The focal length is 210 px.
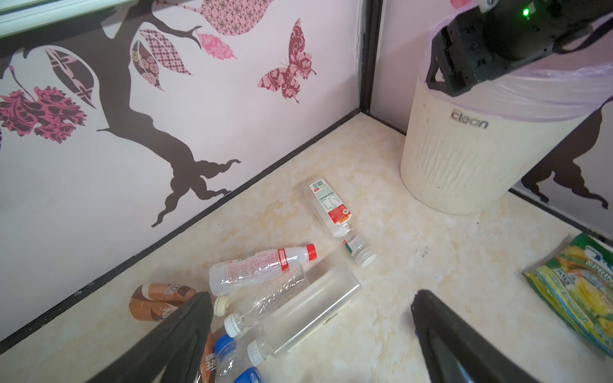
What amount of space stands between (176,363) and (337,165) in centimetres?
55.6

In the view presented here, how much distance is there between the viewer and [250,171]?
25.07 inches

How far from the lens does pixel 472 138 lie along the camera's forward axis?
33.6 cm

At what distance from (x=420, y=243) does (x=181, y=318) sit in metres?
0.474

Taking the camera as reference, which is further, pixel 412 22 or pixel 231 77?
pixel 412 22

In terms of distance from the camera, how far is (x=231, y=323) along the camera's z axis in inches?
14.20

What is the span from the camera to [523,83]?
10.36 inches

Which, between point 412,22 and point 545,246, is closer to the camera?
point 545,246

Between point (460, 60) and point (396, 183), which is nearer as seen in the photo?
point (460, 60)

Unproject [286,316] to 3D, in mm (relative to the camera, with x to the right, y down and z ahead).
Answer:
(-39, 205, 350)

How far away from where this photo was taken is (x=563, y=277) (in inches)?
14.22

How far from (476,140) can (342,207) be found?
0.251 m

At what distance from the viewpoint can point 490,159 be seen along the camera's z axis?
347mm

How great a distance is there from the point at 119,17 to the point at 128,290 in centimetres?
47.7

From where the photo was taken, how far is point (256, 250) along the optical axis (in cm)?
48.0

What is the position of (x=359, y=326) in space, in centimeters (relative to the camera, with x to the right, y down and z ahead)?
(8.7, 23.6, 37.5)

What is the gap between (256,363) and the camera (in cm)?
33.2
